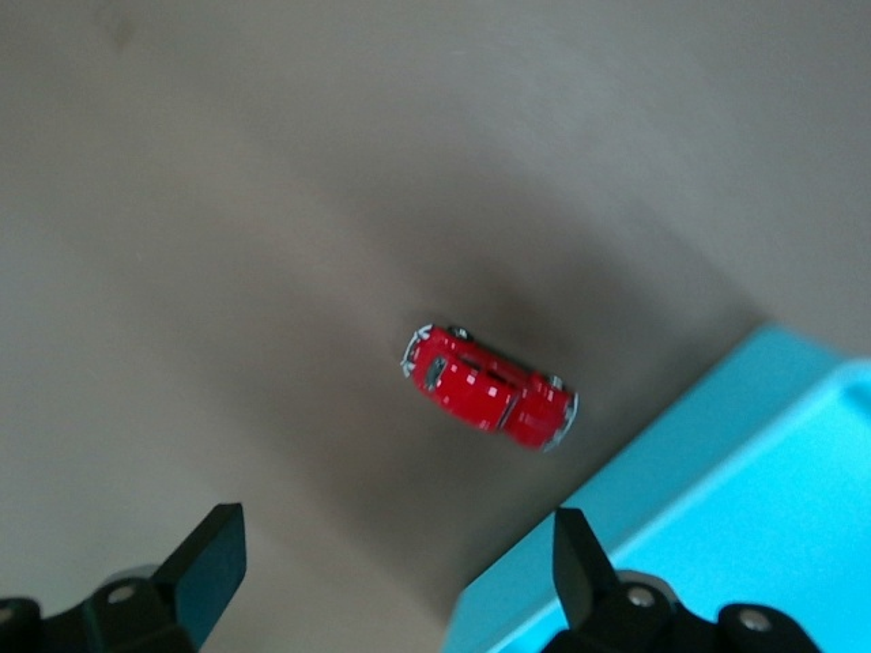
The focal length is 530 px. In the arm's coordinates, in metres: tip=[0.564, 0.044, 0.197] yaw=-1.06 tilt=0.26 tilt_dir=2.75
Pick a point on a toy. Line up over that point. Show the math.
Toy: pixel (489, 387)
Going straight down, the gripper lands at: (481, 337)
Offset right in the picture ≈ 0.009 m
Offset up in the picture ≈ -0.021 m
Picture right, in the arm's axes = (cos(yaw), sin(yaw)) = (cos(-1.06), sin(-1.06)) = (0.489, -0.872)
Picture up, in the arm's axes = (-sin(yaw), cos(yaw)) = (0.872, 0.489)
Move = offset right · picture right + offset up · picture up = 0.009 · (0.489, -0.872) + (-0.021) · (0.872, 0.489) = (-0.014, -0.018) m
New position = tip + move = (0.564, 0.044) + (-0.014, -0.018) = (0.550, 0.026) m
Length of the move = √((-0.014)² + (-0.018)²) = 0.023 m
Lined up before the move (within 0.02 m)? 0.023 ≥ 0.02, so no
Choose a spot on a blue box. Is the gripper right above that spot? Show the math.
Blue box: pixel (762, 478)
Going straight down, the gripper lands at: (481, 337)
Offset right in the picture ≈ 0.186 m
Offset up in the picture ≈ -0.086 m
Picture right, in the arm's axes = (cos(yaw), sin(yaw)) = (cos(-1.06), sin(-1.06)) = (0.489, -0.872)
Picture up, in the arm's axes = (-sin(yaw), cos(yaw)) = (0.872, 0.489)
Move = offset right · picture right + offset up · picture up = 0.186 · (0.489, -0.872) + (-0.086) · (0.872, 0.489) = (0.016, -0.204) m
New position = tip + move = (0.564, 0.044) + (0.016, -0.204) = (0.580, -0.160) m
Length of the move = √(0.016² + (-0.204)²) = 0.205 m
Lined up (within 0.02 m)? 0.205 ≥ 0.02, so no
